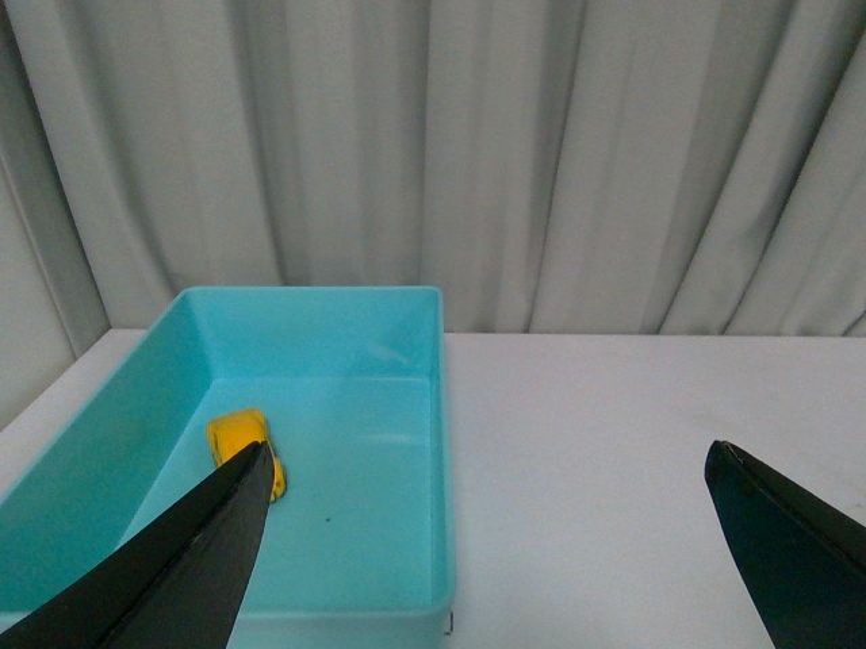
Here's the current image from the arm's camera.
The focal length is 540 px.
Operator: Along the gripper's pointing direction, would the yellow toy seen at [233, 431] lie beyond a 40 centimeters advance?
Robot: No.
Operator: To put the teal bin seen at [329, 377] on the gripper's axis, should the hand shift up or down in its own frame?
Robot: Down.
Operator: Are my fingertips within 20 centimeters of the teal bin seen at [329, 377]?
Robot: No.
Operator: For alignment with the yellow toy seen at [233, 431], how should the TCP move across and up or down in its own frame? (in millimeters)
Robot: Left 156 millimeters and down 195 millimeters.
